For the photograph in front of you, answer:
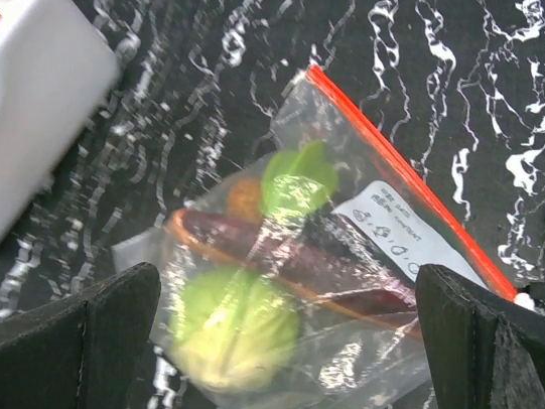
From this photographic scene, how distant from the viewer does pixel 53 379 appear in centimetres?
8.4

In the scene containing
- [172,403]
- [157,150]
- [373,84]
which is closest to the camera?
[172,403]

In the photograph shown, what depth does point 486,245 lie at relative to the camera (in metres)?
0.355

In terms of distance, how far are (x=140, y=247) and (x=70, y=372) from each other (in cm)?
35.0

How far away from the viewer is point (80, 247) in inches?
18.07

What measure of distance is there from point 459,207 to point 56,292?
39.6 cm

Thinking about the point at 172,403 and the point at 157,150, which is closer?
the point at 172,403

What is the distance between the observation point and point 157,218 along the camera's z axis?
1.457 feet

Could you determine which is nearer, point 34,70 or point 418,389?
point 418,389

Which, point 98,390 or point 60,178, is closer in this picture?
point 98,390

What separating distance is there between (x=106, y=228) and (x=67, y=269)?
0.056 metres

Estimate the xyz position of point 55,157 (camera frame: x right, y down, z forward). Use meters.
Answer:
(-0.227, -0.049, 0.483)

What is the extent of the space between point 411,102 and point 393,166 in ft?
0.236

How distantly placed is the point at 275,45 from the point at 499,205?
276mm

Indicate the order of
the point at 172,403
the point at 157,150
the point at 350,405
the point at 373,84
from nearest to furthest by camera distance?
the point at 350,405
the point at 172,403
the point at 373,84
the point at 157,150

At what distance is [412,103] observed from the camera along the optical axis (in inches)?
16.14

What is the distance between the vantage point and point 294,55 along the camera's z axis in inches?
18.09

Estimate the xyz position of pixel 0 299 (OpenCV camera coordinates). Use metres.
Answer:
(-0.277, 0.098, 0.466)

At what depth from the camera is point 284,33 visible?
47.1 centimetres

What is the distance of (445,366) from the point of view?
11.1 cm

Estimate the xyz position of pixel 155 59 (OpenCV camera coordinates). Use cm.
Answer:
(-12.9, -16.0, 50.5)

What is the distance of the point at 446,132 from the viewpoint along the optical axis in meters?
0.393
